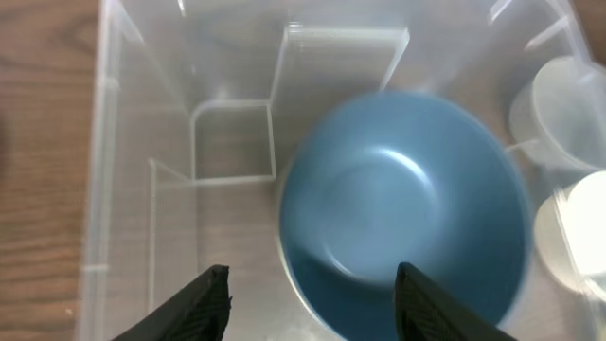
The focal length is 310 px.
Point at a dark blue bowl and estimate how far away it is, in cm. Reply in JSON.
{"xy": [404, 193], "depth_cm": 25.4}
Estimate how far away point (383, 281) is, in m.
0.23
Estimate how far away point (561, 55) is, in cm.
19.1
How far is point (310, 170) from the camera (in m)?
0.22
